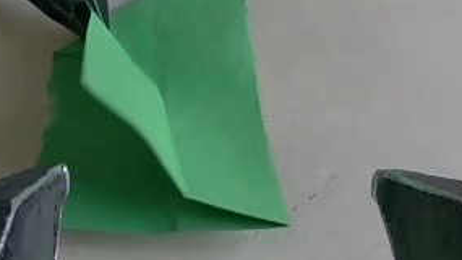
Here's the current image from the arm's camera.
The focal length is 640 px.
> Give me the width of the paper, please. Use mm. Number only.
68
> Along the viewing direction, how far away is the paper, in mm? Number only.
183
